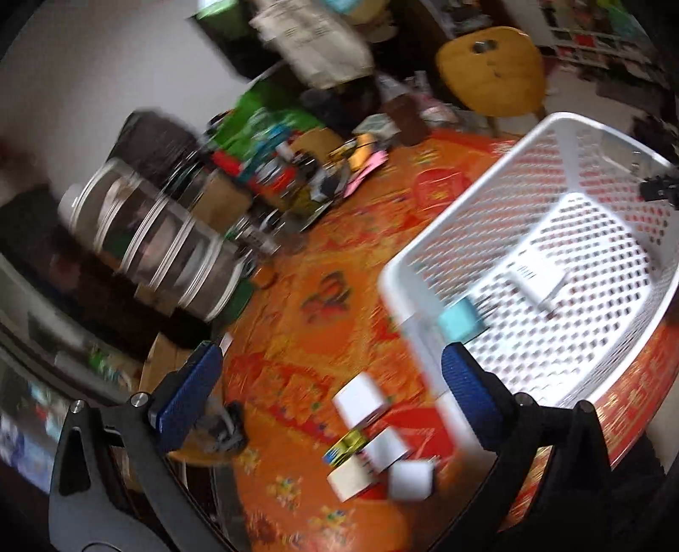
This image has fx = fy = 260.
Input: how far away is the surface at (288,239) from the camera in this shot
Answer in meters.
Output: About 0.659 m from the camera.
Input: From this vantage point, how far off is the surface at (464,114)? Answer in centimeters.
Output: Somewhere near 85.9 cm.
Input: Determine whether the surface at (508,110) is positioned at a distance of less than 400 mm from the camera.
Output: no
